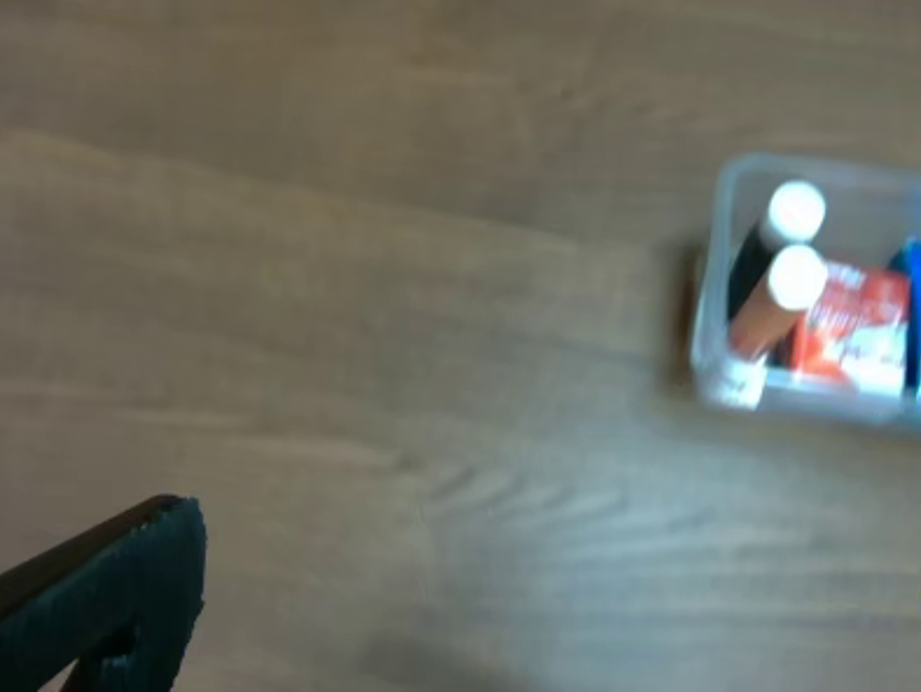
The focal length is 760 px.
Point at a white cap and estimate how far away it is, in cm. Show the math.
Location: (798, 274)
Edge pixels: (773, 301), (820, 255)
Size in pixels = sqrt((820 - 773)^2 + (301 - 255)^2) = 66 px
True size: about 3.2 cm
Distance = focal length * true size / size in pixels = 760 * 3.2 / 66 = 36.8 cm
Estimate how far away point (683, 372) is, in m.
0.487
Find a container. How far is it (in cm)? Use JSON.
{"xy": [891, 204], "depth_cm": 45.7}
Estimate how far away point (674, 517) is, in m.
0.453
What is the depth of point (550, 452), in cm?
46.4
